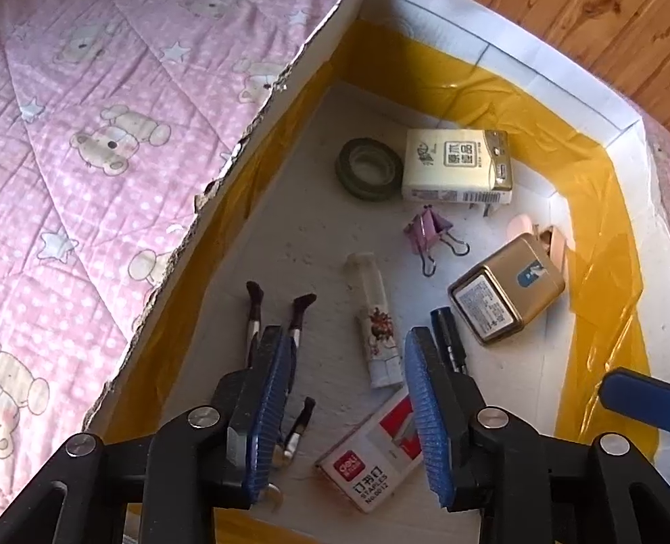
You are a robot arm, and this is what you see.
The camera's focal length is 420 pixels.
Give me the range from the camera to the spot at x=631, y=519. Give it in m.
0.048
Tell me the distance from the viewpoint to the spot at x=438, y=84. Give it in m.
0.273
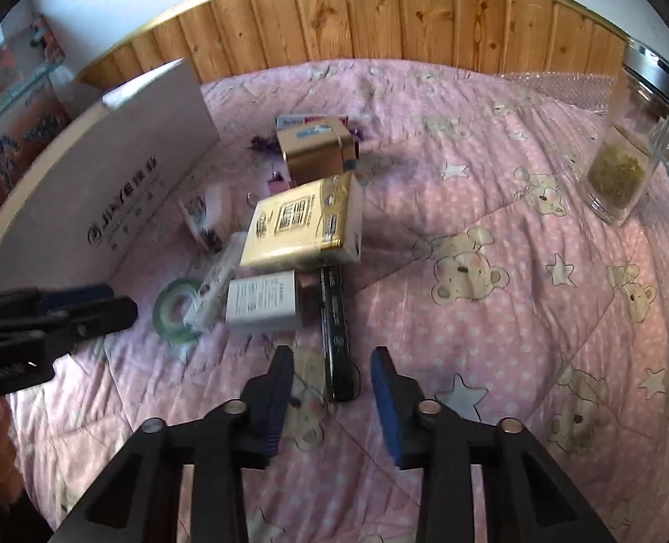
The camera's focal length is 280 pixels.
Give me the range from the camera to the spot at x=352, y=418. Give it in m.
0.131
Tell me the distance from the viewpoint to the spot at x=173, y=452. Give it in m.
0.059
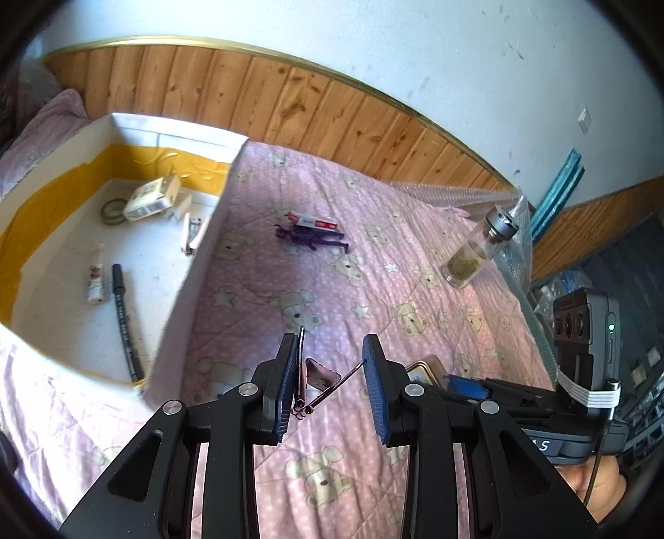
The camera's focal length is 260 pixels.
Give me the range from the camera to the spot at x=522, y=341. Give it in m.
0.485
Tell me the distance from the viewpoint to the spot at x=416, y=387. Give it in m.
0.079
